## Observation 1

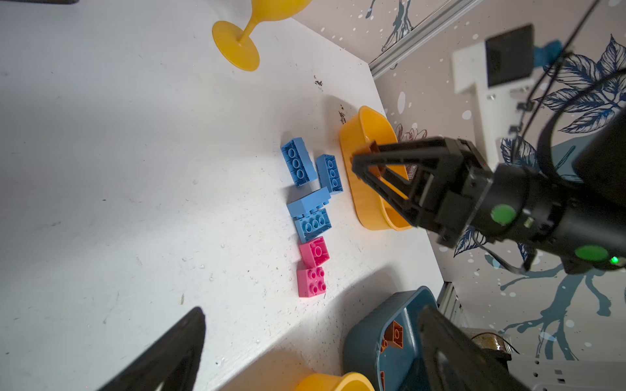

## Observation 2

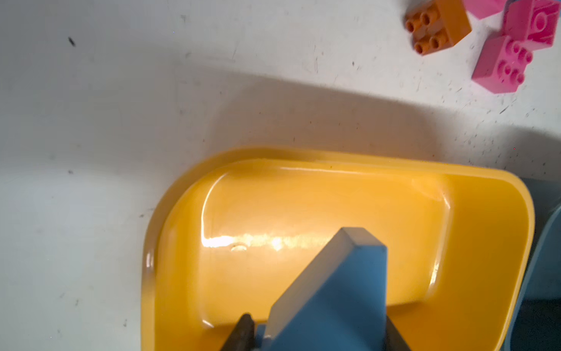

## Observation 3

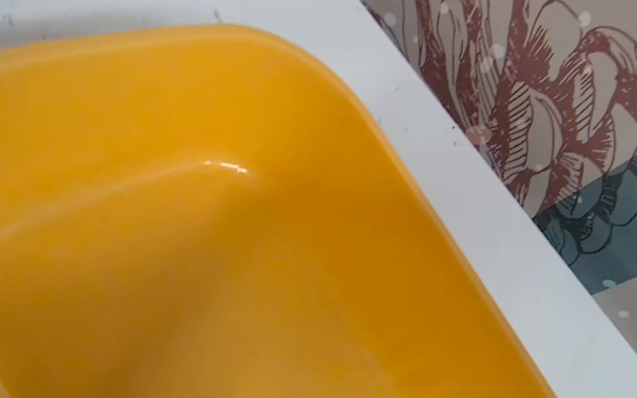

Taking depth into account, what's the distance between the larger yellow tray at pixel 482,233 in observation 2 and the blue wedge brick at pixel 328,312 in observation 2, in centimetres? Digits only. 19.0
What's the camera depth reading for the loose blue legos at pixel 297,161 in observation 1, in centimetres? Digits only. 33.3
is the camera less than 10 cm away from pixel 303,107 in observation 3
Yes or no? no
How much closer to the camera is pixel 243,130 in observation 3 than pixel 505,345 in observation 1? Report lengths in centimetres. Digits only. 33.6
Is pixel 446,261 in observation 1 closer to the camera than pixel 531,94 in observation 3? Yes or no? no
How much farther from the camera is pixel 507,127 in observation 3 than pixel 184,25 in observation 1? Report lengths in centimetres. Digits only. 16.5
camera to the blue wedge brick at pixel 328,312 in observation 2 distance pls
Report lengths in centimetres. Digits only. 7.6
